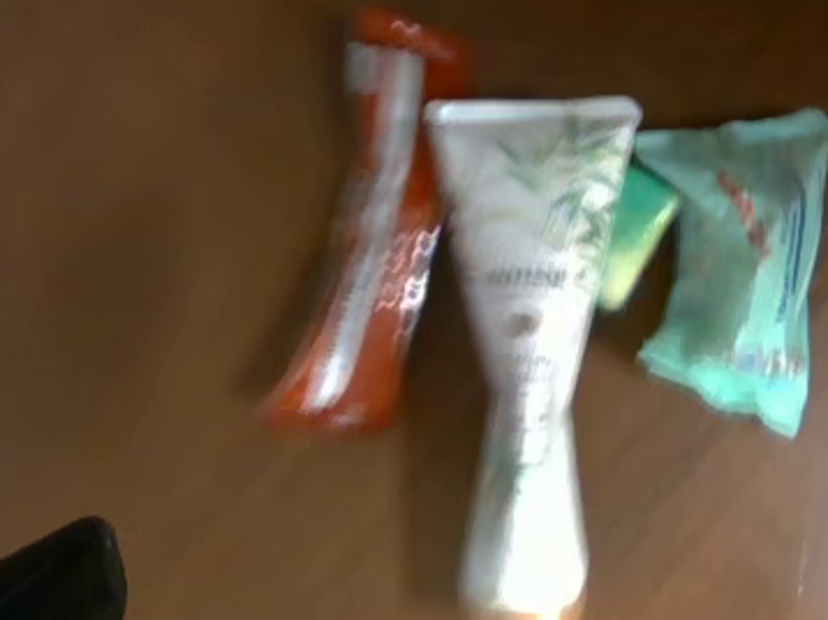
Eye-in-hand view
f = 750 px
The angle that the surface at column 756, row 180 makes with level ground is 34 degrees.
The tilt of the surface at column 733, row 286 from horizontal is 43 degrees.
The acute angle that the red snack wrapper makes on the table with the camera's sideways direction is 78 degrees.
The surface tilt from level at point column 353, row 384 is 24 degrees.
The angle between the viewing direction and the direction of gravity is 10 degrees.
